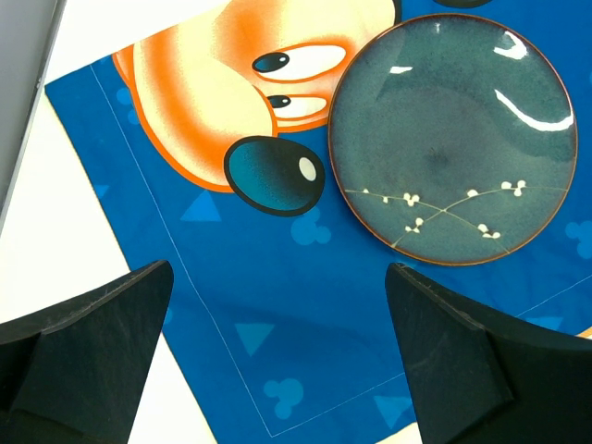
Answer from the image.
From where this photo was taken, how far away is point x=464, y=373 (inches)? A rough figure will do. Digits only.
3
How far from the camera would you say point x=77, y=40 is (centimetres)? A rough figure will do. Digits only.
32
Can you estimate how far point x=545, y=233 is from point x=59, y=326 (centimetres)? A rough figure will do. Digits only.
37
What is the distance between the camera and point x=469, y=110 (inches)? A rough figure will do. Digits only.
13
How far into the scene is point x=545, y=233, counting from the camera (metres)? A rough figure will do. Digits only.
0.33
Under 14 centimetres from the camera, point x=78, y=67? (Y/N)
N
